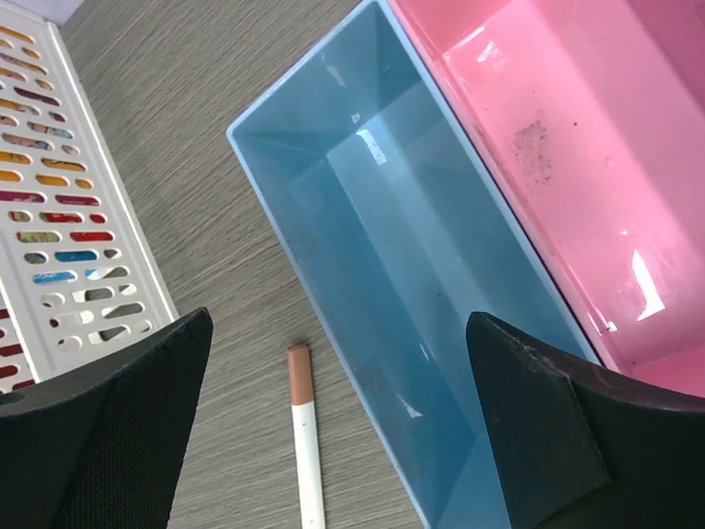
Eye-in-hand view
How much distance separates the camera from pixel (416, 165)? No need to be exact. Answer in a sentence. Pixel (416, 165) appears at a camera distance of 20 cm.
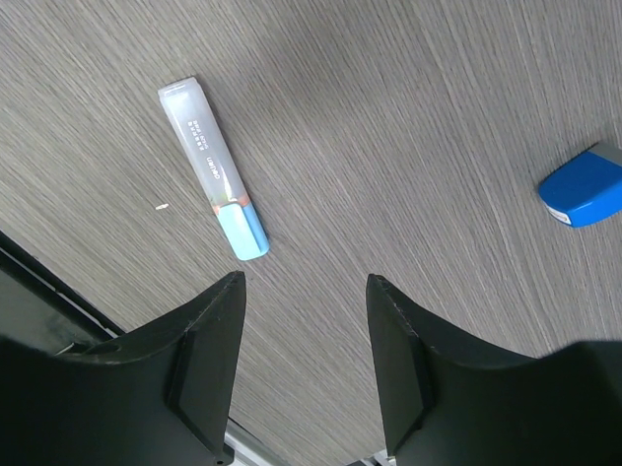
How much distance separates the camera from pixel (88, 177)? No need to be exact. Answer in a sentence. Pixel (88, 177) appears at a camera distance of 24 cm.
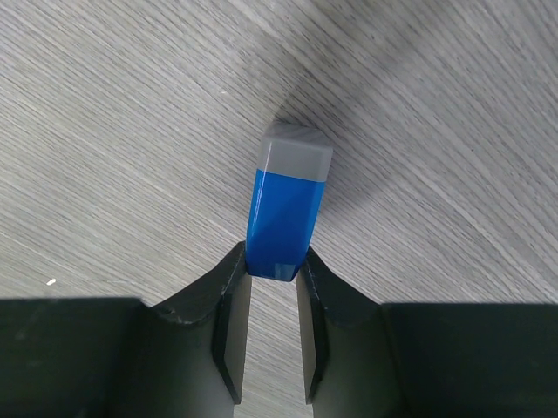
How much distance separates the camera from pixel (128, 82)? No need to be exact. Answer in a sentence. Pixel (128, 82) appears at a camera distance of 13 cm.
